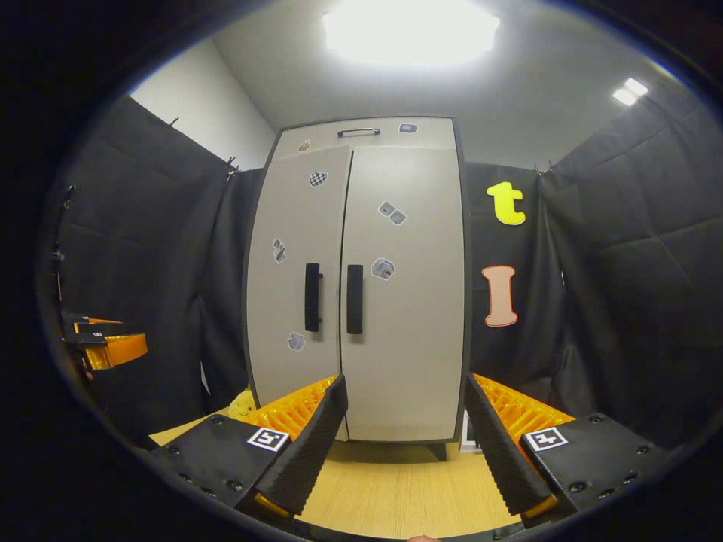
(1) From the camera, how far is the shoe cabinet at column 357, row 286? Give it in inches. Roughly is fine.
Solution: 19 in.
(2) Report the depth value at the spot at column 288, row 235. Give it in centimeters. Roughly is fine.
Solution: 54 cm.
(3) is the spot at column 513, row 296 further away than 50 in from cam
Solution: No.
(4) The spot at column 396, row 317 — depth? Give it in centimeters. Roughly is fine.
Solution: 47 cm.
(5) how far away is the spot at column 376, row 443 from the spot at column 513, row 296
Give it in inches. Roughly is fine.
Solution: 37 in.
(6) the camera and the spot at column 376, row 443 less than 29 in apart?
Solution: Yes.
